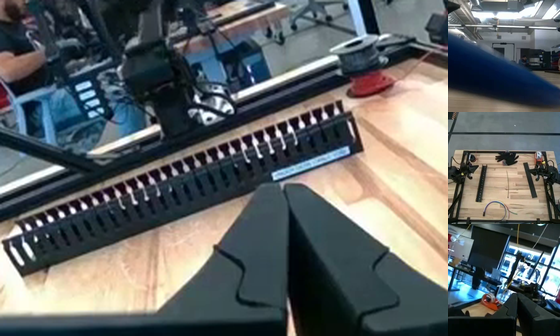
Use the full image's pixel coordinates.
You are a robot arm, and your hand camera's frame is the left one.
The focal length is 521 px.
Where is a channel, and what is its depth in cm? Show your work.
Position in the image: (200, 182)
Endpoints: (7, 252), (353, 123)
Apparent span = √((353 − 7)² + (252 − 123)²) = 369 px
Actual span ≈ 39.5 cm
Distance = focal length × actual span ÷ apparent span = 521 × 39.5 ÷ 369 = 55.8 cm
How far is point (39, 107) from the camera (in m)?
2.879
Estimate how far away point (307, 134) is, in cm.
55.2
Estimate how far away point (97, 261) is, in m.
0.534
